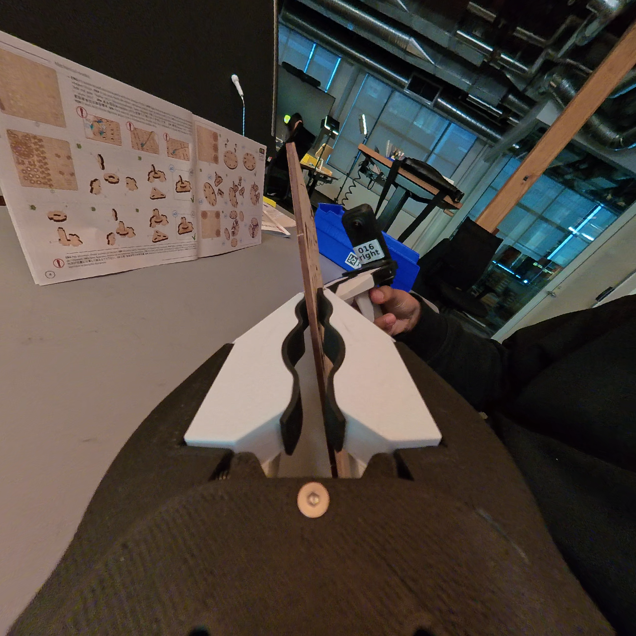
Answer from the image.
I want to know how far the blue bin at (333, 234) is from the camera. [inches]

approximately 25.3 in

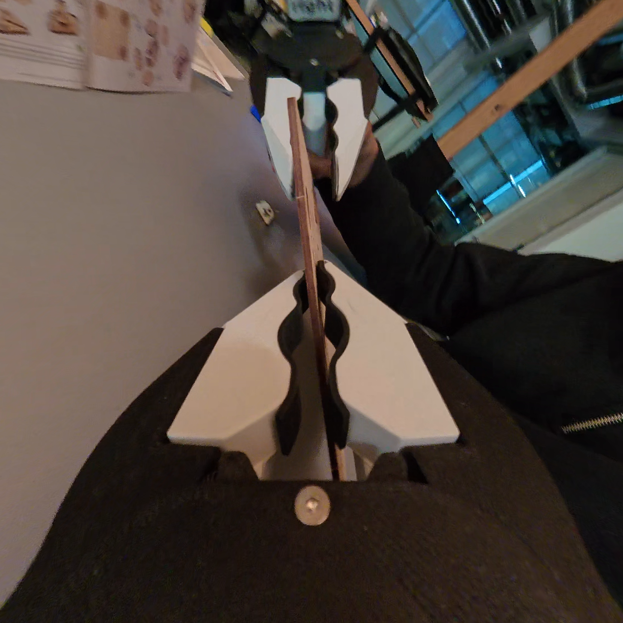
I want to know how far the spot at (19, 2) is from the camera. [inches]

approximately 7.5 in

